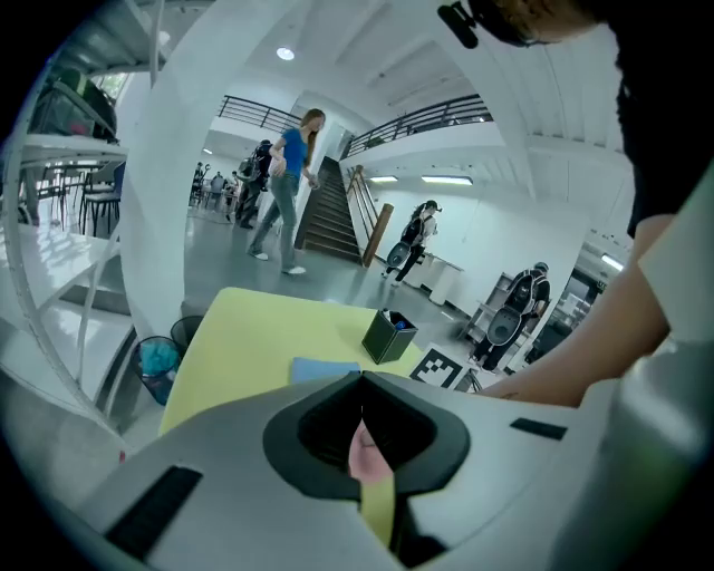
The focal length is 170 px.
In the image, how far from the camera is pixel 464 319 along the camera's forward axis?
267.1 cm

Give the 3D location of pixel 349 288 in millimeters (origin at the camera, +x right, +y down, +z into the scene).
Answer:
(-122, -4, 2027)

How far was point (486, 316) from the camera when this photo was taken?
2.414 metres

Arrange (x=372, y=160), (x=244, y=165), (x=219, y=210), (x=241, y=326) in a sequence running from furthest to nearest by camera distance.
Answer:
(x=372, y=160), (x=219, y=210), (x=244, y=165), (x=241, y=326)

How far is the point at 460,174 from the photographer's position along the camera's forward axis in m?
2.728

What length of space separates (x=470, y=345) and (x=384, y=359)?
2.701 meters

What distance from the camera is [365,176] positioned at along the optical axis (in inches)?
184.30

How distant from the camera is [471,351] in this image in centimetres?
221.4

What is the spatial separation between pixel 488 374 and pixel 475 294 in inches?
54.76

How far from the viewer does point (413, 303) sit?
97.24 inches

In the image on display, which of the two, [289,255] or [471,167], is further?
[471,167]

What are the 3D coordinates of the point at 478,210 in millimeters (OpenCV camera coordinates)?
(2254, -1503, 2686)

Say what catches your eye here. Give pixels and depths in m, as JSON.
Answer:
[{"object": "notebook", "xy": [325, 369], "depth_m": 0.324}]

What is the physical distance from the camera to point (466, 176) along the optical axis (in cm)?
233.8

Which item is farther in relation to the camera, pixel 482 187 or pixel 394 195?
pixel 394 195

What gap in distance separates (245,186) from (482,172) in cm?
421.0

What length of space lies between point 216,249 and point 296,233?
1142 millimetres

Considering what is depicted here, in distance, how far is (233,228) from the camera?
7.510 feet
